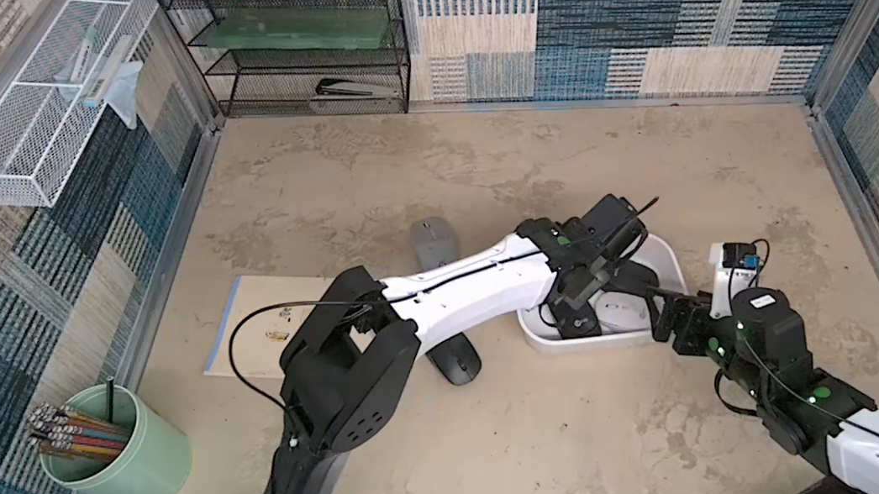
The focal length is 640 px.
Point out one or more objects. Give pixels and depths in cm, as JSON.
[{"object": "black mesh shelf rack", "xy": [307, 18], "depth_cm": 109.2}, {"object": "green board on shelf", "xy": [295, 28], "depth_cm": 98.6}]
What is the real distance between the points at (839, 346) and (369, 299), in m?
0.735
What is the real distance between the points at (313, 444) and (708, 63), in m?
0.981
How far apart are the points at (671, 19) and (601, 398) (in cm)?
65.6
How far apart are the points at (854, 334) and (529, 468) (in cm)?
51.4
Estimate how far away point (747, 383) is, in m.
0.685
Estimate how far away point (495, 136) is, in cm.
119.1
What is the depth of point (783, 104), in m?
1.247
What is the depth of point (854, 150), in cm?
116.8
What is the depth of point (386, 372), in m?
0.485
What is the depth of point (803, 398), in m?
0.630
